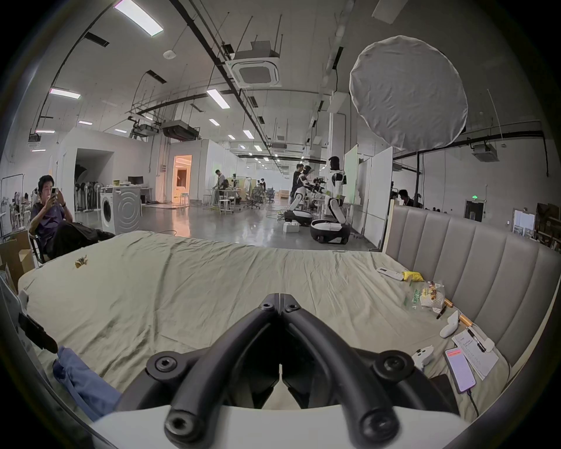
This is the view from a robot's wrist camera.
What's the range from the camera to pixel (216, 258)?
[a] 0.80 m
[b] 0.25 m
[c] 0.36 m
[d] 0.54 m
a
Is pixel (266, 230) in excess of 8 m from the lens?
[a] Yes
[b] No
b
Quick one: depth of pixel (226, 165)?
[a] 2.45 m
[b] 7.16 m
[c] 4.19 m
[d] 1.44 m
b
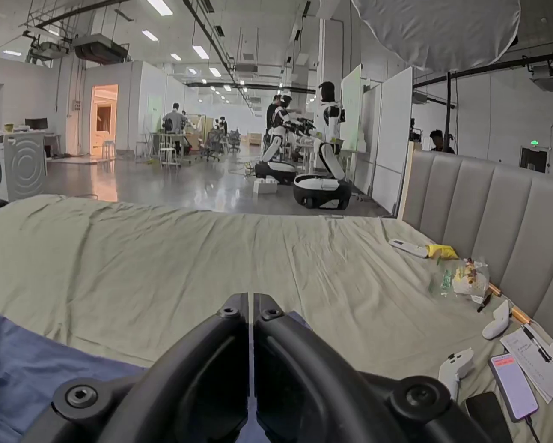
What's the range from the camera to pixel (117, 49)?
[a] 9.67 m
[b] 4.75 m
b
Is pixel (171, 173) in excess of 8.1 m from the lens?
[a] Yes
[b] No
b
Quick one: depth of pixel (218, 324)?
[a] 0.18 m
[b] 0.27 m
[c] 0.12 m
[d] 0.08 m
d
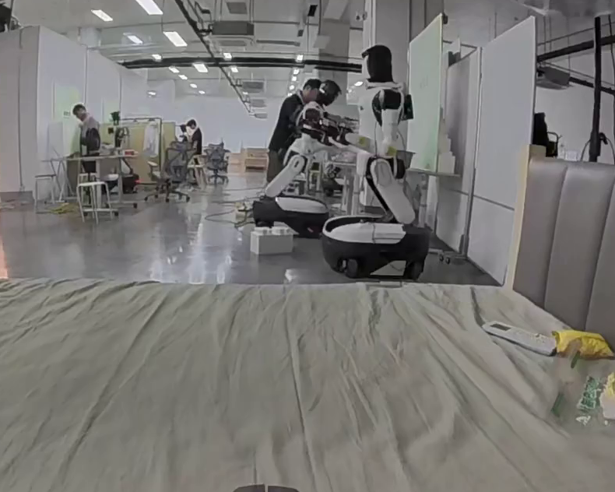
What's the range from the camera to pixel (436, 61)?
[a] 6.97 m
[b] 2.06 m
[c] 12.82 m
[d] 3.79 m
d
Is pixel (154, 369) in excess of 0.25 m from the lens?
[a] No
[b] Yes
b
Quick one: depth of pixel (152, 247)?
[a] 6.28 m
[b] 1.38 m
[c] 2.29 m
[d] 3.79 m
d
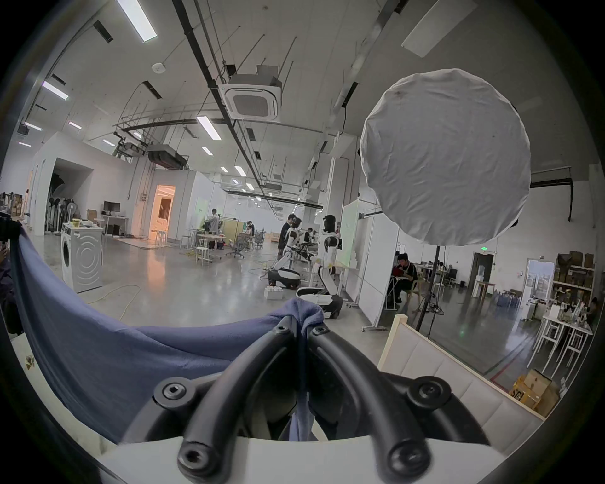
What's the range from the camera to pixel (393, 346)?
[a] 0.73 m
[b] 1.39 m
a
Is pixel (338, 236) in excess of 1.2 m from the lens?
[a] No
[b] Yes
b
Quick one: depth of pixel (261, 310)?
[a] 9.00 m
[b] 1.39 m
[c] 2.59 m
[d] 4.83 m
c
